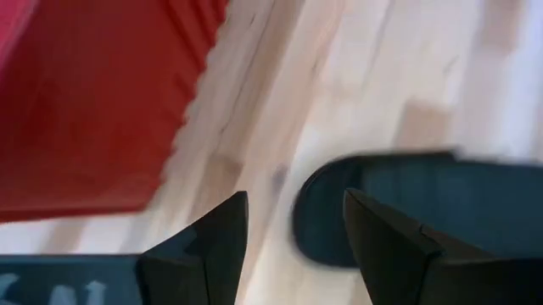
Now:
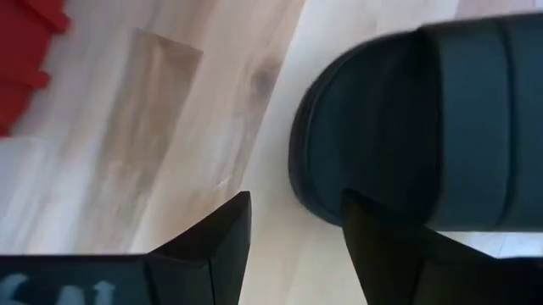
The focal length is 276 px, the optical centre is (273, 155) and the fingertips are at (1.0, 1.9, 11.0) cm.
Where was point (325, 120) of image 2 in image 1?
[309, 207]
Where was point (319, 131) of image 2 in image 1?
[306, 213]
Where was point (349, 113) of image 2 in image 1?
[322, 203]
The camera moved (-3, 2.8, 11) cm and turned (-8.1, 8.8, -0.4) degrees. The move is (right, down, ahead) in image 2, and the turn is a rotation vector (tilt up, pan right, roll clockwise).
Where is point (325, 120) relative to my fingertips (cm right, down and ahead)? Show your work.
Same point in image 1: (309, 207)
Lens distortion: small
Without the rotation = (309, 207) rotated by (8.1, -8.8, 0.4) degrees = (266, 167)
Disparity in x = 266 - 325 = -59 px
Pixels from centre = 266 - 273 = -7 px
Depth = (focal length * move right - pixels from centre * move ahead) / disparity = (276 * (-3) - (-7) * 11) / (-59) = (-828 - (-77)) / (-59) = -751 / (-59) = 12.7 cm
Right of the camera = (x - centre x) * depth / focal length = (325 - 273) * 12.7 / 276 = 2.4 cm
Down from the camera = (y - centre y) * depth / focal length = (120 - 155) * 12.7 / 276 = -1.6 cm
From the fingertips = (right, down, depth) - fingertips = (2.4, -1.6, 12.7) - (1.0, 1.9, 11.0) = (1.4, -3.5, 1.7) cm
If I closed now, would that point be between the fingertips? no
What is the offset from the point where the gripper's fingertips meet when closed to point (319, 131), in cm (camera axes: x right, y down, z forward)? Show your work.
Same point in image 1: (306, 213)
Lens distortion: small
Without the rotation = (306, 213) rotated by (8.1, -8.8, 0.4) degrees = (263, 173)
Disparity in x = 263 - 319 = -56 px
Pixels from centre = 263 - 273 = -10 px
Depth = (focal length * move right - pixels from centre * move ahead) / disparity = (276 * (-3) - (-10) * 11) / (-56) = (-828 - (-110)) / (-56) = -718 / (-56) = 12.8 cm
Right of the camera = (x - centre x) * depth / focal length = (319 - 273) * 12.8 / 276 = 2.1 cm
Down from the camera = (y - centre y) * depth / focal length = (131 - 155) * 12.8 / 276 = -1.1 cm
From the fingertips = (right, down, depth) - fingertips = (2.1, -1.1, 12.8) - (1.0, 1.9, 11.0) = (1.1, -3.0, 1.8) cm
If I closed now, would that point be between the fingertips? no
